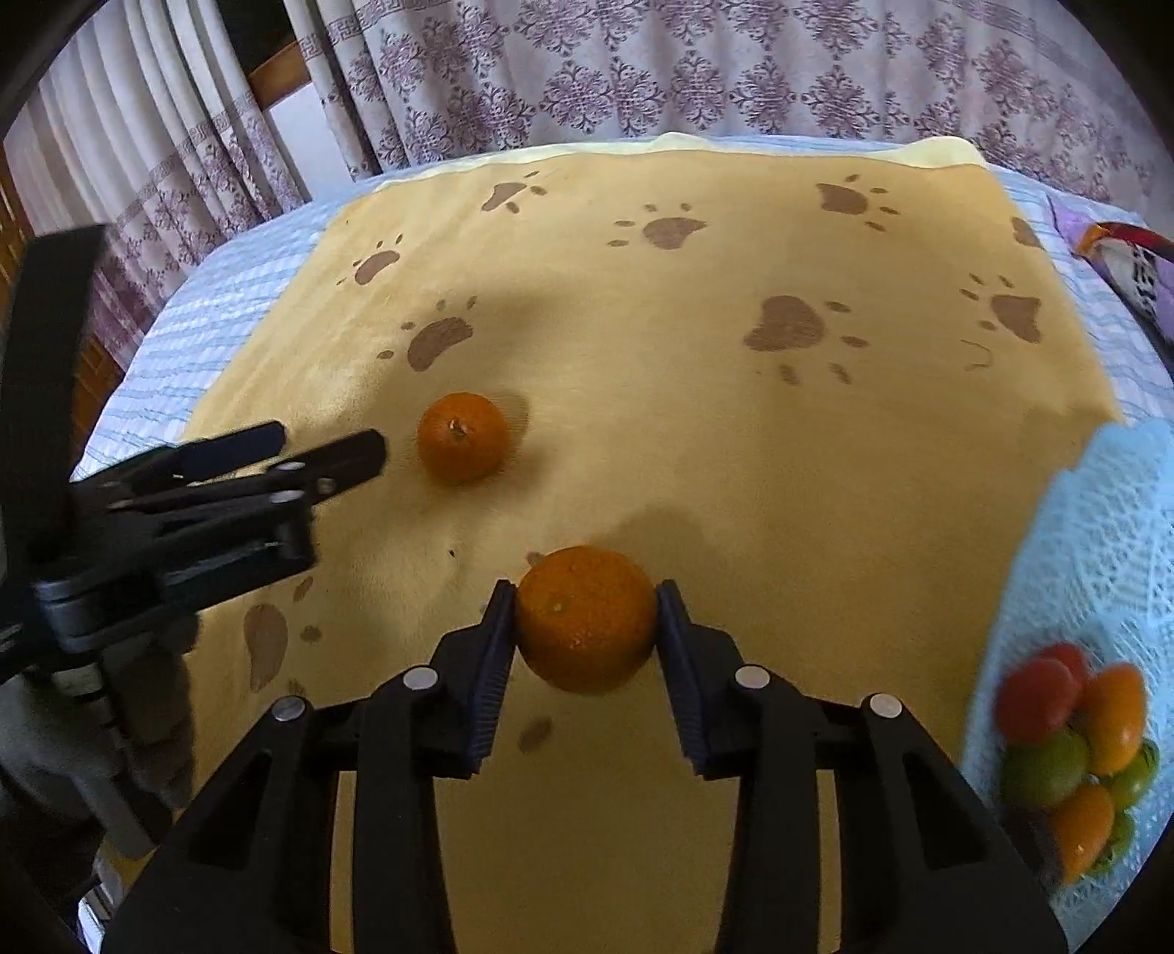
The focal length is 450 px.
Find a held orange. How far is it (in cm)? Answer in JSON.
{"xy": [585, 630], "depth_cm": 9.9}
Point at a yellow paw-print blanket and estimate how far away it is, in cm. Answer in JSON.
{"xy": [661, 456], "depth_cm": 17.1}
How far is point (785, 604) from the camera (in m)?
0.130
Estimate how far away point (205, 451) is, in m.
0.150
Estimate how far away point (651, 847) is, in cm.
10.1
